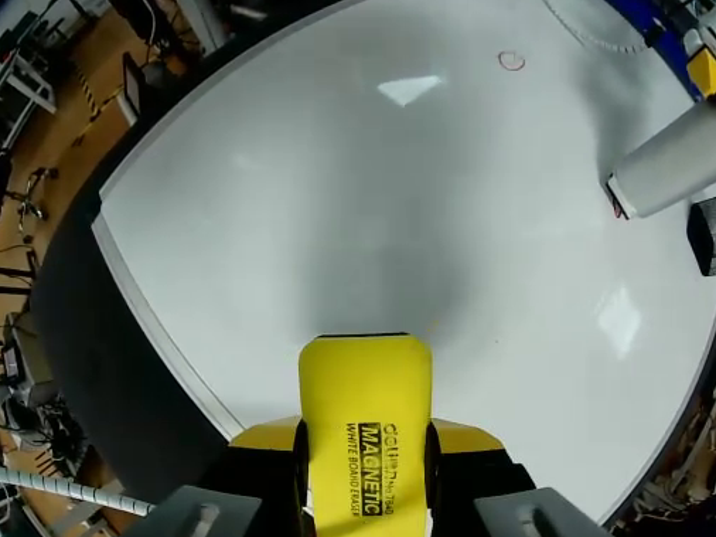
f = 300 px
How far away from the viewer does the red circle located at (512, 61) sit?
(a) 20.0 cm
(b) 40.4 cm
a
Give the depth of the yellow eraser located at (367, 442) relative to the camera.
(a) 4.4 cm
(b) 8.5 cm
b
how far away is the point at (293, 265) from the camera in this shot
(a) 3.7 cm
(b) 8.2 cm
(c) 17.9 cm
c
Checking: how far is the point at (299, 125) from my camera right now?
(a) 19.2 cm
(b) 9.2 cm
a
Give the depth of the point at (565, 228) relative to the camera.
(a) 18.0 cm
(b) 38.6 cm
a
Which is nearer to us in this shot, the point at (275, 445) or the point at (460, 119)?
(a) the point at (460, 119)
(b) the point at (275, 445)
b
